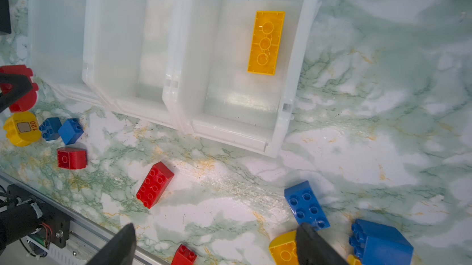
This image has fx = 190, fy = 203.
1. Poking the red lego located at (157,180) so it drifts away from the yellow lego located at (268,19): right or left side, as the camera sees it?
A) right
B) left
A
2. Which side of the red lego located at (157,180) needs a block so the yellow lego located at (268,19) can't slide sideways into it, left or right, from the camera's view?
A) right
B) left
A
